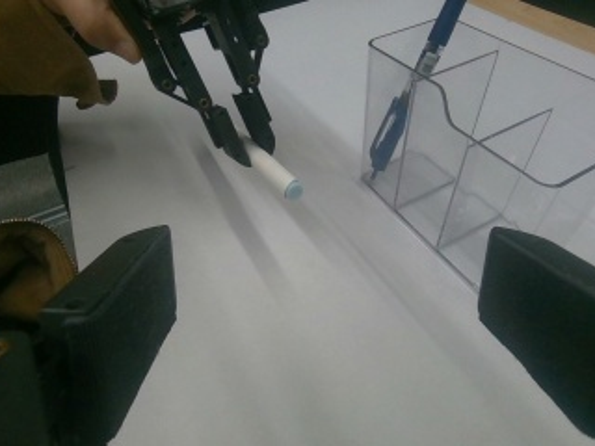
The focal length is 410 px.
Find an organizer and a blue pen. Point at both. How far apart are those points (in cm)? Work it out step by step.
Organizer: at (521, 131), depth ≈ 20.5 cm
Blue pen: at (393, 125), depth ≈ 23.5 cm
Difference in the image plane ≈ 5.8 cm
Depth difference = 23.5 - 20.5 = 3.0 cm
Straight-line distance = √(difference in the image plane² + depth difference²) = √(5.8² + 3.0²) = 6.5 cm
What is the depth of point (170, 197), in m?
0.304
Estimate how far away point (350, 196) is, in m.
0.290
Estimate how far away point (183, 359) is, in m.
0.216
